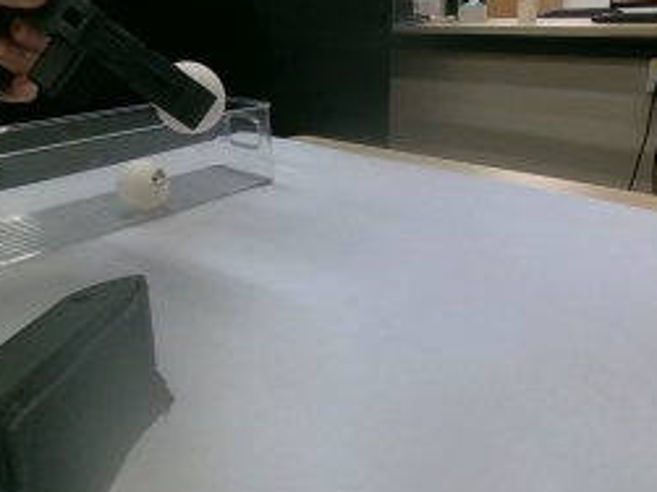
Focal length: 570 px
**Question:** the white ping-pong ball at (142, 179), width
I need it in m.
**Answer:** 0.037

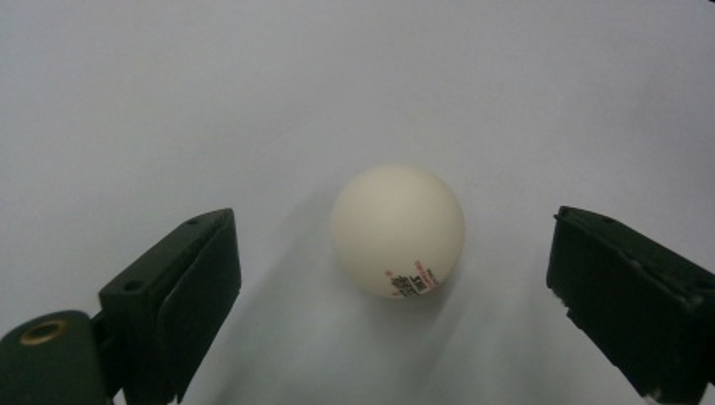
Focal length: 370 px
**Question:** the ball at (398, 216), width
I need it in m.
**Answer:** 0.037

